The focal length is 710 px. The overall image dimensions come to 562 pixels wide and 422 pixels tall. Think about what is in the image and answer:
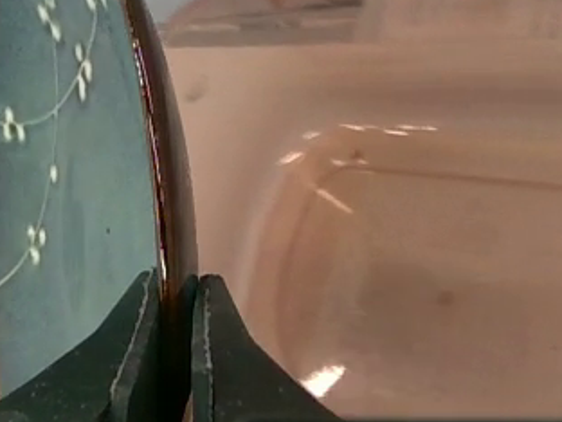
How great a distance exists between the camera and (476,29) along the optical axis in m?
0.55

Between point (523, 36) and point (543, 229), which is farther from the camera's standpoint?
point (523, 36)

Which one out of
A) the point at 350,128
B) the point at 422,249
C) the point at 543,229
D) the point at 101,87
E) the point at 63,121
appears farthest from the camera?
the point at 350,128

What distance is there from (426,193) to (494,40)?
0.13 meters

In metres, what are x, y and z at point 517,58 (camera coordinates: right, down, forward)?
(0.168, -0.108, 0.519)

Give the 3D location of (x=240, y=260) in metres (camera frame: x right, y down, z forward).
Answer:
(-0.035, 0.041, 0.591)

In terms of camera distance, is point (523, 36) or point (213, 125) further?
point (213, 125)

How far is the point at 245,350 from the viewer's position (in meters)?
0.10

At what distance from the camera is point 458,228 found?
49.4cm

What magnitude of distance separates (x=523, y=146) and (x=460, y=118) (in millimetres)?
54

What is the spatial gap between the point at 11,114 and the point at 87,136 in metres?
0.06

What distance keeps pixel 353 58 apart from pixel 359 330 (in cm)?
23.4

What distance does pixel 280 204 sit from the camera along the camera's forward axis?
58.9 centimetres

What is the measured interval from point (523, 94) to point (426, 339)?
18.3 cm

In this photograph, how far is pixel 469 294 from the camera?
47.2 cm

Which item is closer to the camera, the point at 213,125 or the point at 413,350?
the point at 413,350

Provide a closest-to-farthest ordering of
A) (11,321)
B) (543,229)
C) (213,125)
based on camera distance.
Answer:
(11,321)
(543,229)
(213,125)

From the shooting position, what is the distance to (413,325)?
1.592 ft

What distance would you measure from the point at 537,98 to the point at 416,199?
0.10 meters

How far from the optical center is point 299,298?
54.4cm

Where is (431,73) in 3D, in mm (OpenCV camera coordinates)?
(115, -106, 556)

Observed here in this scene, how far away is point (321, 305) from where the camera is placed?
1.742 feet

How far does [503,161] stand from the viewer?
495mm
